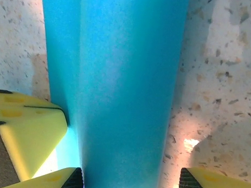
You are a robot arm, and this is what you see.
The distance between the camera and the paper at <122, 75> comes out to 2.8 inches.
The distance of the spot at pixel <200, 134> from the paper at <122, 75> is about 1.7 inches.
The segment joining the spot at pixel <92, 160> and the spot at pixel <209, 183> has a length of 1.8 inches.
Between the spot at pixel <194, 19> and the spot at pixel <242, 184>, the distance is 2.3 inches.
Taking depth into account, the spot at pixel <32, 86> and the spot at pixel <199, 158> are 4.3 inches apart.
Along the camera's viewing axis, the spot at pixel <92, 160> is 3.5 inches out.
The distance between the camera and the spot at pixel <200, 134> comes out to 3.5 inches.
